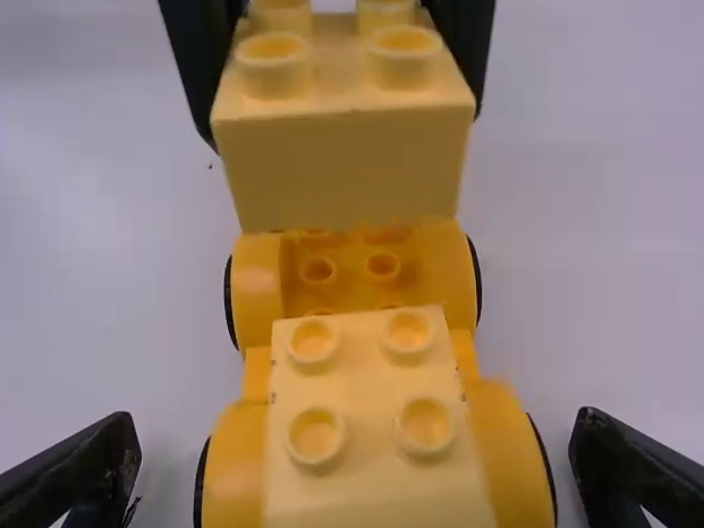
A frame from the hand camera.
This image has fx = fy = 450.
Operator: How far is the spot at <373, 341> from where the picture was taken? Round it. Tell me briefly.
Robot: 8 cm, roughly.
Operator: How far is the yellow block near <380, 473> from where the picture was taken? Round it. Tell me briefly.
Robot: 6 cm, roughly.
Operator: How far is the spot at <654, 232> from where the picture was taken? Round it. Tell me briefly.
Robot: 15 cm, roughly.
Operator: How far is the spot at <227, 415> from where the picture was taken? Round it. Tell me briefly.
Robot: 8 cm, roughly.
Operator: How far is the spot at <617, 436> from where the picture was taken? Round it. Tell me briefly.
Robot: 8 cm, roughly.
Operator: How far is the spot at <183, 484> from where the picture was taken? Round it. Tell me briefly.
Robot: 10 cm, roughly.
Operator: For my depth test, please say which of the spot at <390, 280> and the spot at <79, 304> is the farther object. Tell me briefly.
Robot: the spot at <79, 304>
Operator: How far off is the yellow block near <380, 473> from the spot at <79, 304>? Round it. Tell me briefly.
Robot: Around 12 cm.
